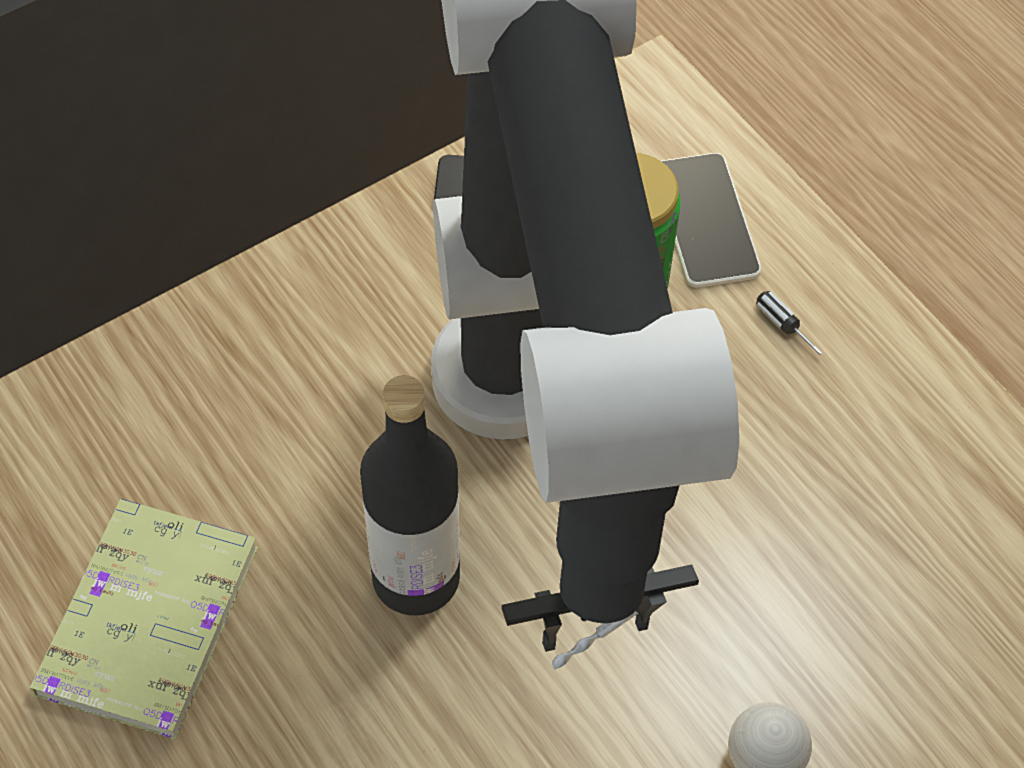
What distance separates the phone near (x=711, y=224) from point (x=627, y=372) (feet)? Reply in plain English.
Straight line: 2.6 feet.
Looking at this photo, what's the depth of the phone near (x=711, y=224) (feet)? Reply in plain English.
Maybe 5.8 feet.
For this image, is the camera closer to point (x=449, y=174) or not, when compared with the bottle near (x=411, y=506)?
No
